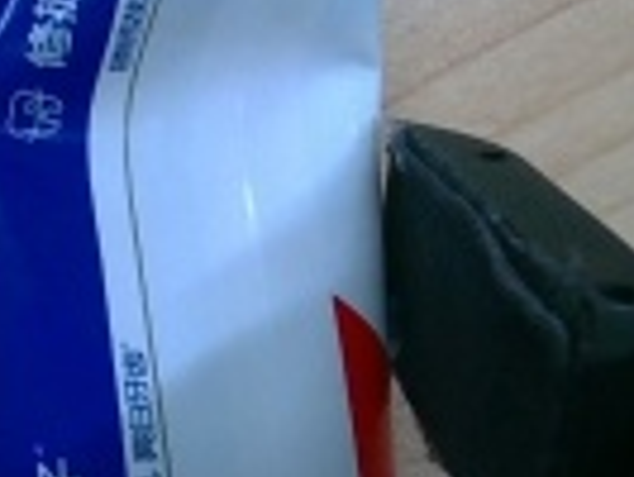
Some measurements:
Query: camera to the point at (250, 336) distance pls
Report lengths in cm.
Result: 9.1
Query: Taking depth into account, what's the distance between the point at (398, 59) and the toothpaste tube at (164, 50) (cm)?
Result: 4.2
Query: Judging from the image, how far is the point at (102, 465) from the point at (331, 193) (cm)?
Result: 2.8
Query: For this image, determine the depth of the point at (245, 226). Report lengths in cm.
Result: 9.2
